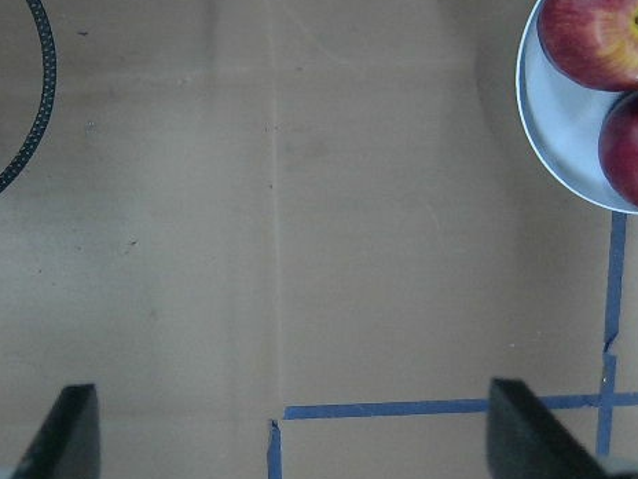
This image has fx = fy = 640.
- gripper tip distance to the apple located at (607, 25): 0.288 metres.
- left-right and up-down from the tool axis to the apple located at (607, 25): Right 0.182 metres / up 0.117 metres.
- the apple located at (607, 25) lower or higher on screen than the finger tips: Higher.
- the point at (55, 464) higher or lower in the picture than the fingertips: Lower.
